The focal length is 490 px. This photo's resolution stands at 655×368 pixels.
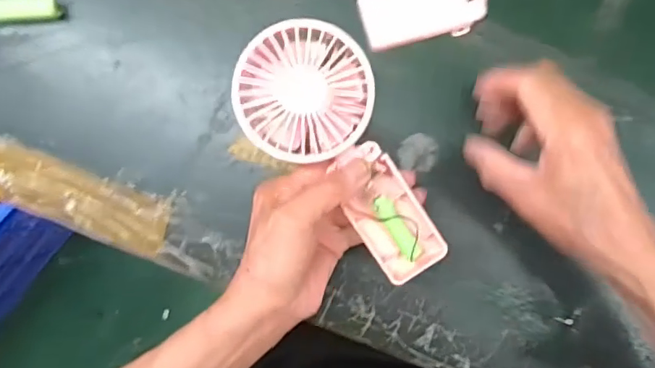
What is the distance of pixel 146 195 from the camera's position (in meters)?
0.393

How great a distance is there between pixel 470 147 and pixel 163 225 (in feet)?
0.779

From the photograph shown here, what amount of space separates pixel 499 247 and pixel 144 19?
329mm

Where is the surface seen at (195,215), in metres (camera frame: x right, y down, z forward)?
(-0.101, 0.024, 0.396)

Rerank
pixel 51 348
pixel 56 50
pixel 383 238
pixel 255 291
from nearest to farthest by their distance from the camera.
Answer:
pixel 255 291
pixel 383 238
pixel 56 50
pixel 51 348

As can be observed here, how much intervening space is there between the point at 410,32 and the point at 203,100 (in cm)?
16.7

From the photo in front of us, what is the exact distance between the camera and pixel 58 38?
0.384 meters

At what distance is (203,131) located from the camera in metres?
0.395

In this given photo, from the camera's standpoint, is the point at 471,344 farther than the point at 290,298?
Yes

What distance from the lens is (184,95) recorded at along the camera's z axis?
392 millimetres

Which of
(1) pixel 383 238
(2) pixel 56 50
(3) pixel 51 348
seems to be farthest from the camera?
(3) pixel 51 348

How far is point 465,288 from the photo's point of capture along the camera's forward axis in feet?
1.313

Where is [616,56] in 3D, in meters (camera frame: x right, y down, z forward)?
(0.241, -0.106, 0.390)

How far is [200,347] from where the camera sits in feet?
1.044

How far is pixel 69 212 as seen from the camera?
0.393 meters

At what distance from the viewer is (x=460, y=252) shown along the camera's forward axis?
404mm

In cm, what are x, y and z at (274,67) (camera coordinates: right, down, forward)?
(-3.2, -7.4, 32.3)

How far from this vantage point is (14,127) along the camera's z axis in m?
0.387

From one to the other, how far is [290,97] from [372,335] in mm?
202

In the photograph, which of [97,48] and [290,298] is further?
[97,48]

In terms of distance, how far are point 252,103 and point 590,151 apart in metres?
0.207

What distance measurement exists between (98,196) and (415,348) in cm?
27.2

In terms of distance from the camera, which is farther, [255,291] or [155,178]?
[155,178]
